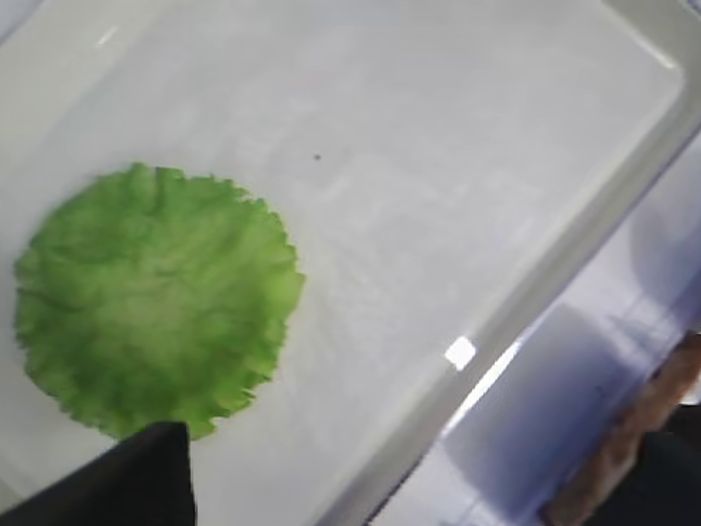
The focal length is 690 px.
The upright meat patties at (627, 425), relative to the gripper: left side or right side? right
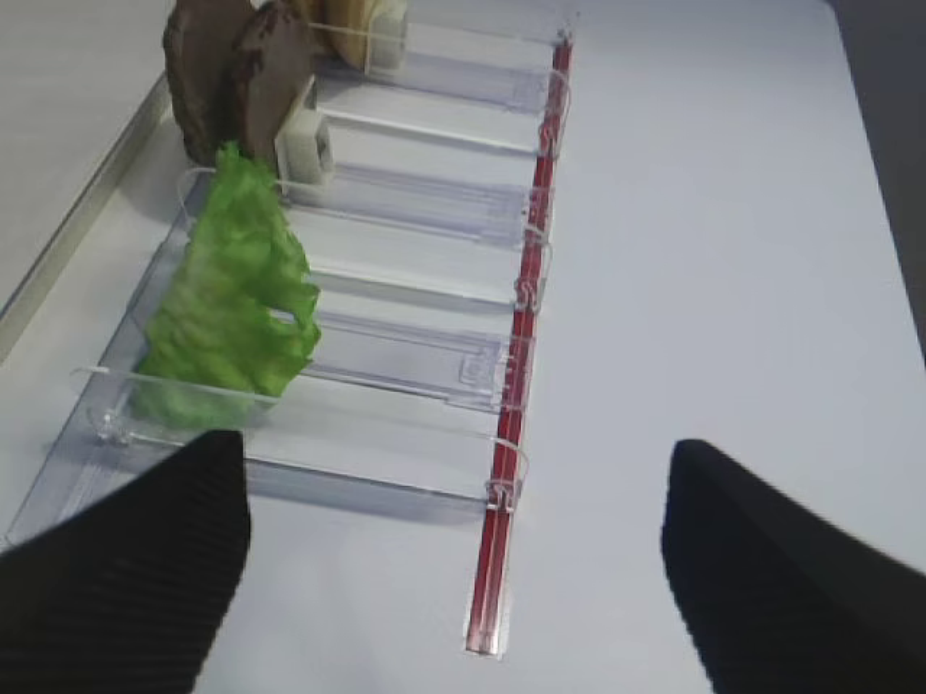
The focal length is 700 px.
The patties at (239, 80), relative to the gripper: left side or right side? left
